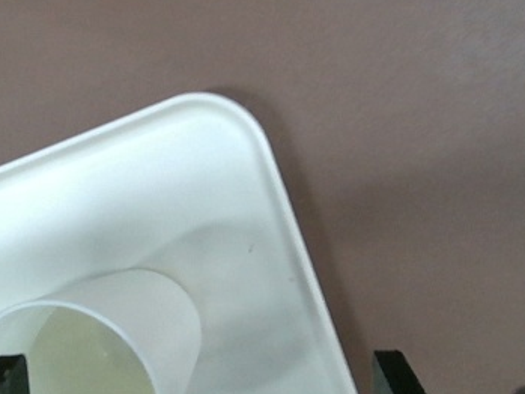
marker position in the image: Not in view
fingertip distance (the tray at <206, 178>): 0.112m
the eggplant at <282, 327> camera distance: Not visible
